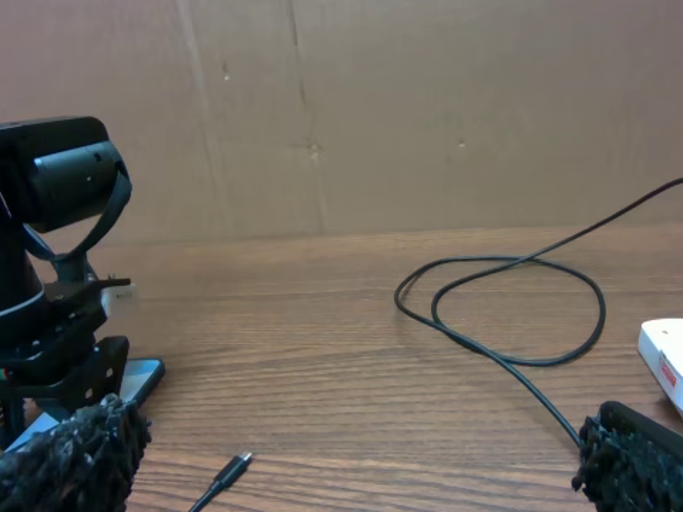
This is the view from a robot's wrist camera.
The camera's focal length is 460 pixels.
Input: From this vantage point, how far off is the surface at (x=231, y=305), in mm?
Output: 513
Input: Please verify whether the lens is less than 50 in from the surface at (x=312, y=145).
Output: Yep
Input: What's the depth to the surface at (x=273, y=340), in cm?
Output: 44.0
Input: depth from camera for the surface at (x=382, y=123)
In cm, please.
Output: 57.5
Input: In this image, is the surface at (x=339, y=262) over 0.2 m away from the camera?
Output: Yep
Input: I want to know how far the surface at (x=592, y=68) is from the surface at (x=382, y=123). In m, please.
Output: 0.248
